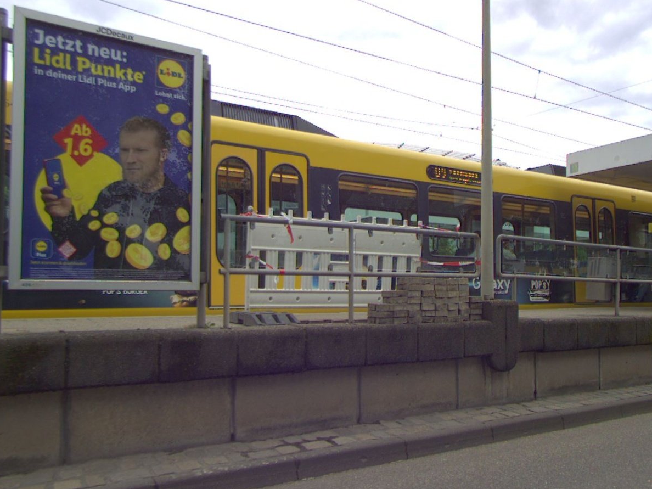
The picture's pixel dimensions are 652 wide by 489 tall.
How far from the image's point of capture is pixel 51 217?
3782 millimetres

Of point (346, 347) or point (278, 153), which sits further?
point (278, 153)

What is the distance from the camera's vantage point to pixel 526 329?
5908mm

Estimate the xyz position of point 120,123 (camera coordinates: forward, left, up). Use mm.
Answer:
(4062, 1524, 857)

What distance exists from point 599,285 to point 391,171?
332cm

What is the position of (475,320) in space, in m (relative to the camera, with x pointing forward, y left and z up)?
(5.48, -1.53, -0.75)

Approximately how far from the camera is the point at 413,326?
507 cm

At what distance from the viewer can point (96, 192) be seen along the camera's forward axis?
3.93 m

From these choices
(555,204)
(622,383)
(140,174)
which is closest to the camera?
(140,174)

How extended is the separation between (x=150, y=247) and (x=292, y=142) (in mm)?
3797

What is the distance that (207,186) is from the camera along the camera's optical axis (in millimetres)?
4281

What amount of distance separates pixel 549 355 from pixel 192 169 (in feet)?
15.0

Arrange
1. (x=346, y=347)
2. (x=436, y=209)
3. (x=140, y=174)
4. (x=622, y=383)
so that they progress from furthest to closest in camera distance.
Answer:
(x=436, y=209)
(x=622, y=383)
(x=346, y=347)
(x=140, y=174)

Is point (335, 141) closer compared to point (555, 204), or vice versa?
point (335, 141)

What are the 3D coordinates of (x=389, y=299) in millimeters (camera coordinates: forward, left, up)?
(5092, -598, -508)

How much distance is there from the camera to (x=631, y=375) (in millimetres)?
7076

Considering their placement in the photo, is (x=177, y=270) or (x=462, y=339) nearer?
(x=177, y=270)

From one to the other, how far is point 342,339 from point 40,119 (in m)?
2.80

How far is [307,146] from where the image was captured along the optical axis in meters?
7.65

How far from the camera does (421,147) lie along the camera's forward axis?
8.73 meters

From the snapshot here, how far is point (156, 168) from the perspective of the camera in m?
4.18

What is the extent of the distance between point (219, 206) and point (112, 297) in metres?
2.44

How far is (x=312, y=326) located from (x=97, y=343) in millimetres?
1685
